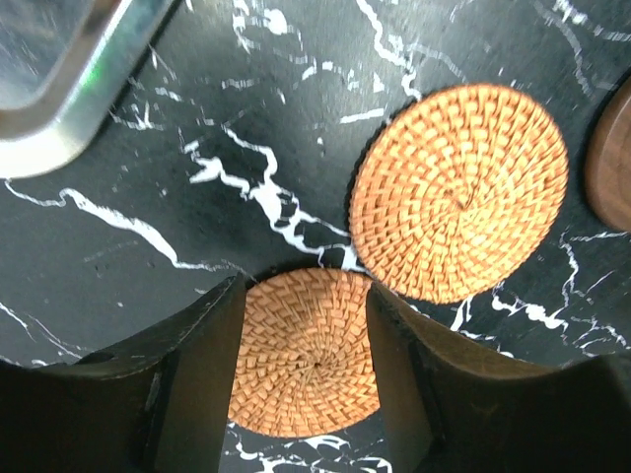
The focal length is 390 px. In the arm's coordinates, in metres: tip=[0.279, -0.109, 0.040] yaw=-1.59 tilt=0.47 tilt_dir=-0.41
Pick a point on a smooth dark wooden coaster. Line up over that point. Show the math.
Smooth dark wooden coaster: pixel (607, 168)
Spot straight below the gripper: (294, 259)
Error right in the image ≈ 0.136 m
Error up in the image ≈ 0.039 m
Image right, in the arm's axes = (cos(yaw), sin(yaw)) = (cos(-1.59), sin(-1.59)) = (-0.019, -1.000)
Image up, in the arm's axes = (-sin(yaw), cos(yaw)) = (1.000, -0.019)
Move = error right × image right + error up × image up = 0.136 × (-0.019, -1.000) + 0.039 × (1.000, -0.019) = (0.036, -0.137) m
Goal = tip + move = (0.279, -0.109) + (0.036, -0.137) = (0.315, -0.246) m
Length of the move = √(0.036² + (-0.137)²) = 0.142 m
Lined up to begin with (within 0.02 m)? 0.142 ≥ 0.02, so no
